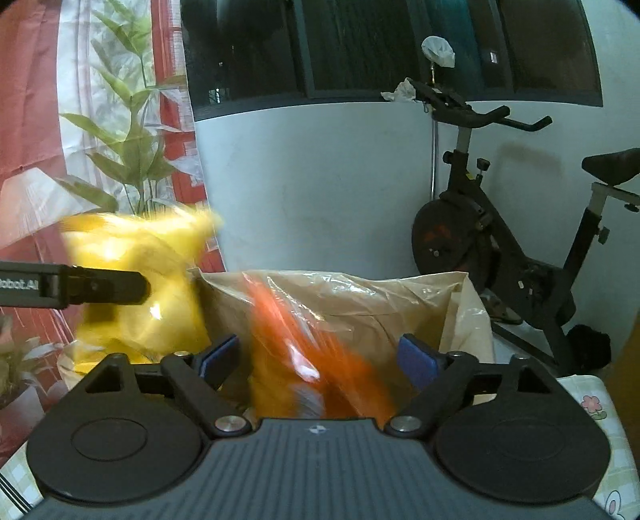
What is the depth value of pixel (x=421, y=75)?
1: 8999mm
2: 2551mm
3: 1358mm
4: 4791mm
=> 3
how much deeper in the frame is pixel (x=363, y=268) than pixel (x=70, y=181)
1: 1598mm
2: 1029mm
=> 2
Tell me how far into the scene pixel (x=500, y=241) sits, measured from the camera.
1: 960mm
2: 686mm
3: 490mm
4: 350mm
=> 1
How far away from the viewer does pixel (x=494, y=291) sit?
1: 649mm
2: 1085mm
3: 3027mm
4: 1812mm
=> 2
Please tell me the depth of pixel (x=247, y=31) as seen from the camera.
1: 1027mm
2: 2168mm
3: 487mm
4: 231mm
=> 1
